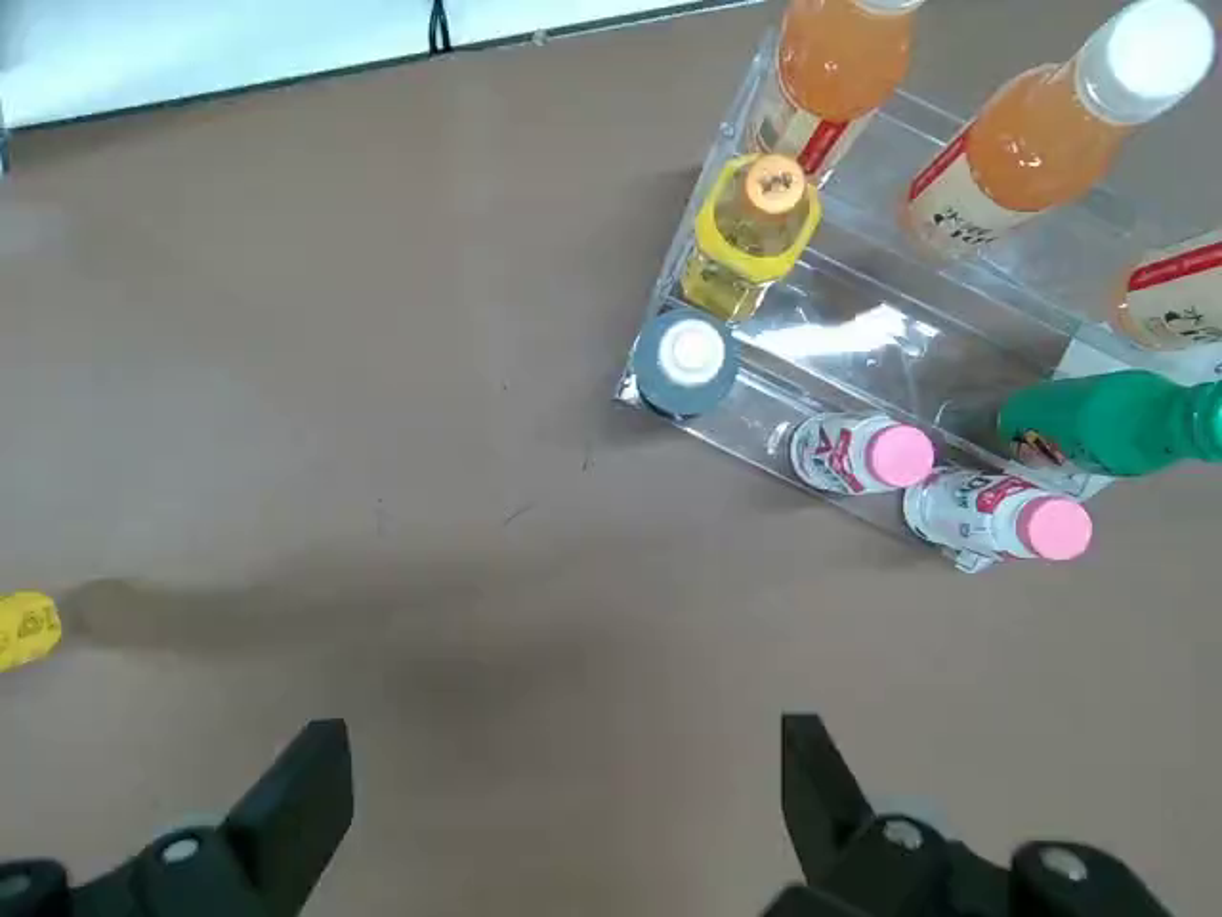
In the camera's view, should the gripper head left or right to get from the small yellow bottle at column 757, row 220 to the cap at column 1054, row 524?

right

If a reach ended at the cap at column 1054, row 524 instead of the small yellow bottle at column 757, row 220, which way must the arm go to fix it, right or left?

left

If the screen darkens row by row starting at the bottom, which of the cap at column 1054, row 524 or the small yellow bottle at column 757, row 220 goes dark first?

the cap

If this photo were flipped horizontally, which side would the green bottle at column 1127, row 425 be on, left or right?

left

